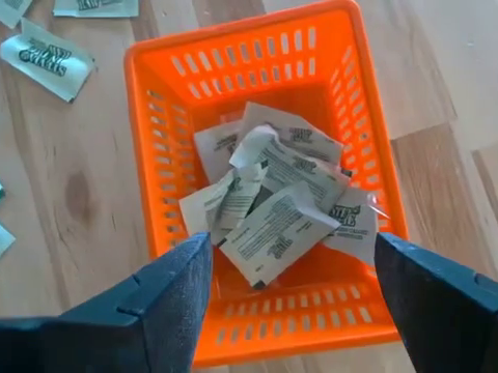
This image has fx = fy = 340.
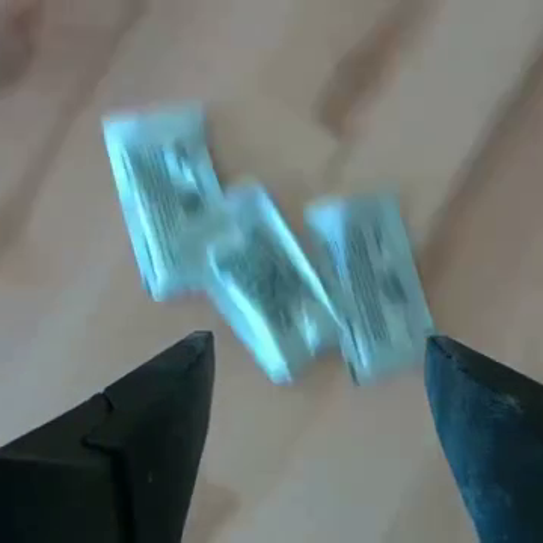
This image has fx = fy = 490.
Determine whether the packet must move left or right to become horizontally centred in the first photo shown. Right.
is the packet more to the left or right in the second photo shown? Right.
